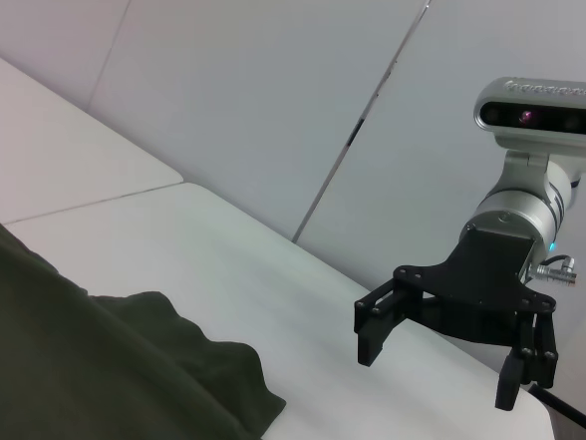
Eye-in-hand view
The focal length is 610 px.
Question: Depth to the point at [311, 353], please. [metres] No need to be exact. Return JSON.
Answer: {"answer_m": 0.59}

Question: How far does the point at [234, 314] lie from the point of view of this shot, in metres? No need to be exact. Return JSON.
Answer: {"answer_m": 0.58}

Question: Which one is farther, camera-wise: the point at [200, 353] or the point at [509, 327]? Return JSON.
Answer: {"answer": "point at [200, 353]"}

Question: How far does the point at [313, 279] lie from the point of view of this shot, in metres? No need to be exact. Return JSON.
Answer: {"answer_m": 0.75}

